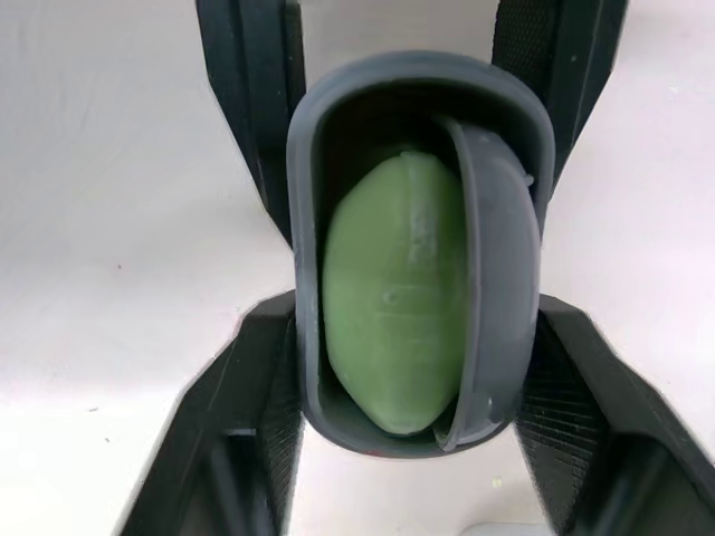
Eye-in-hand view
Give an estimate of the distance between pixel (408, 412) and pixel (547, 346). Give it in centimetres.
2.4
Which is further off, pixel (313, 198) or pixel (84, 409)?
pixel (84, 409)
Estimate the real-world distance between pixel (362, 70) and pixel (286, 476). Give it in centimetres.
6.2
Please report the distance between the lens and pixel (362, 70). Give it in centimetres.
6.5
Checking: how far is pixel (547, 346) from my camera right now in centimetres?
6.7
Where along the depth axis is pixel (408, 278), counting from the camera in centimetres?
5.9
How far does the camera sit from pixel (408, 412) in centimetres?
6.4
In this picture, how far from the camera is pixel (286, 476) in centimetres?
6.6
